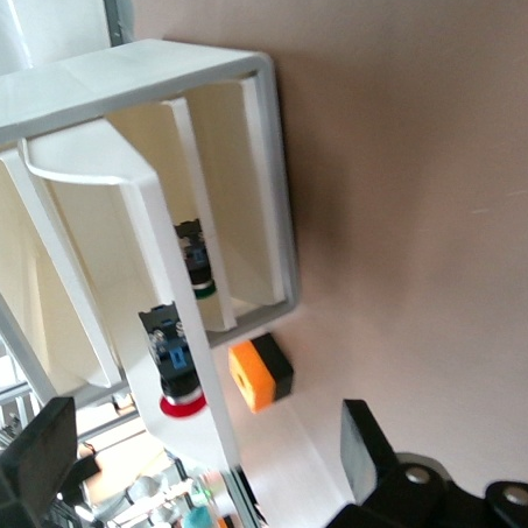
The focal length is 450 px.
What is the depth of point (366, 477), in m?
0.12
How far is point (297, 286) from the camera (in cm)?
49.8
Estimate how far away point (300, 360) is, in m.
0.59
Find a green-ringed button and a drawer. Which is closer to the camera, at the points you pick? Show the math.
Green-ringed button: at (197, 266), depth ~ 44.8 cm
Drawer: at (153, 225), depth ~ 23.3 cm
Compare the depths: 23.3 < 44.8
Closer to the camera: drawer
